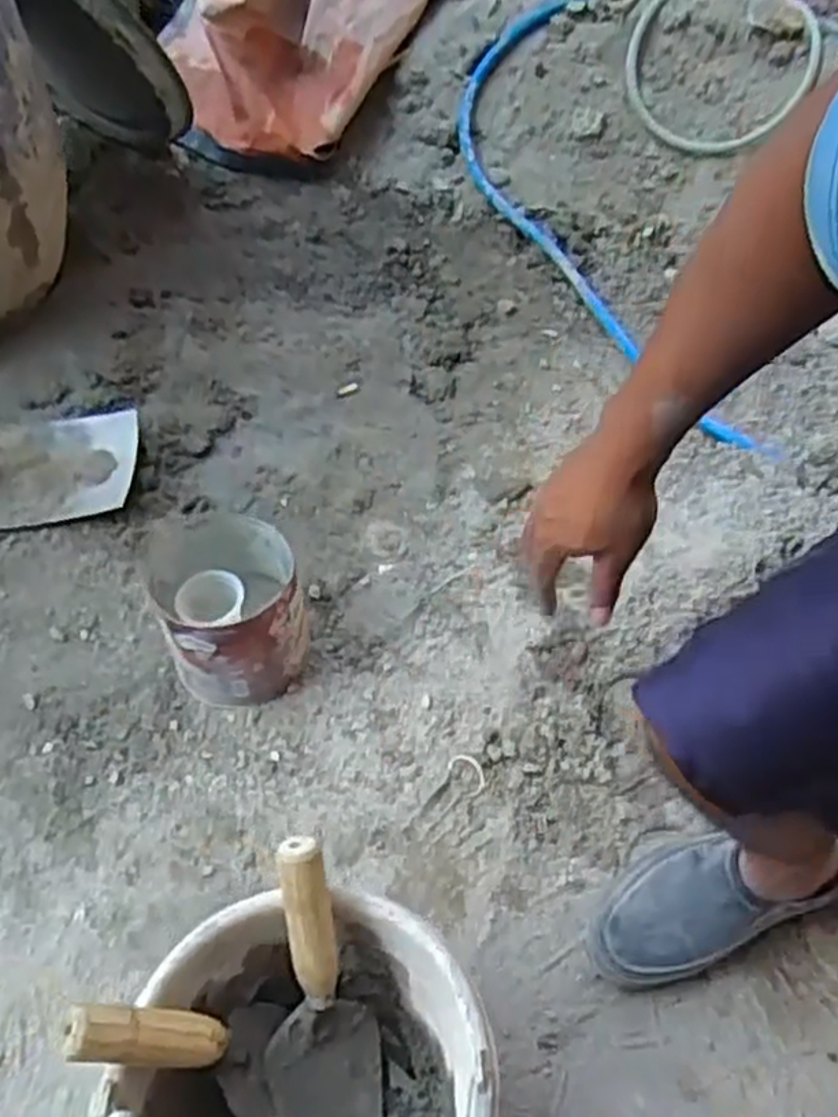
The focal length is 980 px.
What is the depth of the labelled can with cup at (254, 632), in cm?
108.2
